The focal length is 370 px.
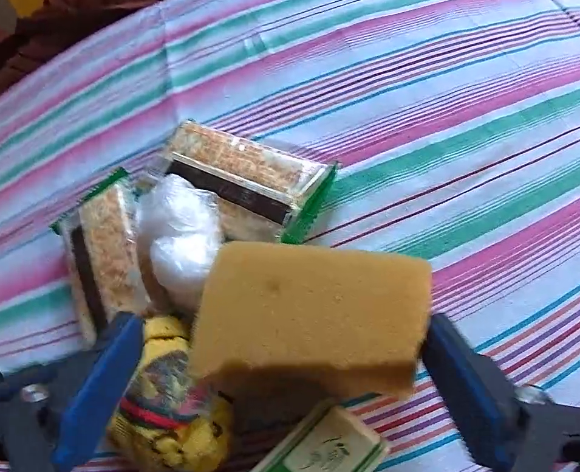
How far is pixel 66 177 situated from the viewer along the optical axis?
239 mm

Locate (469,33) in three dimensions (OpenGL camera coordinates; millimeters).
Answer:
(129, 140, -215)

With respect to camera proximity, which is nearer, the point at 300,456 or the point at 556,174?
the point at 300,456

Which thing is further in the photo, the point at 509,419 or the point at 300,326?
the point at 300,326

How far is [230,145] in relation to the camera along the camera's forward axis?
7.66 inches

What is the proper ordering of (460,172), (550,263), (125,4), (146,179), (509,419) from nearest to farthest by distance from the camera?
(509,419) < (550,263) < (460,172) < (146,179) < (125,4)

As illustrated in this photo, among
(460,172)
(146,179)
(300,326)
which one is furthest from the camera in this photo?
(146,179)

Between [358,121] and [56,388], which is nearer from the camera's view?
[56,388]

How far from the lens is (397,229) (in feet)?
0.57

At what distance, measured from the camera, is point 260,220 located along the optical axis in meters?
0.17

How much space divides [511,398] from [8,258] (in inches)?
11.86

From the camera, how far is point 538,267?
0.486 feet

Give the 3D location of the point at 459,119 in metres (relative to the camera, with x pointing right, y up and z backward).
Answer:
(0.097, 0.064, -0.190)

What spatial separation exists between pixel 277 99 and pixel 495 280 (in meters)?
0.16

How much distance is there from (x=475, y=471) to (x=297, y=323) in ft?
0.34

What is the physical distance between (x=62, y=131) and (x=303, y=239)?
0.23 m

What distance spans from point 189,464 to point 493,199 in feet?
0.58

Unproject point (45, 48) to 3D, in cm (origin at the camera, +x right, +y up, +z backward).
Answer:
(-33.3, 24.9, -38.4)

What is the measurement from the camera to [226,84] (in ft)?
0.79

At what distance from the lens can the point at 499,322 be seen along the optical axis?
14.4cm

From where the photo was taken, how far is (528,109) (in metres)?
0.18

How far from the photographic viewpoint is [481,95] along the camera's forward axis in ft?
0.63

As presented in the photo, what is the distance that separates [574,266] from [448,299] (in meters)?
0.07
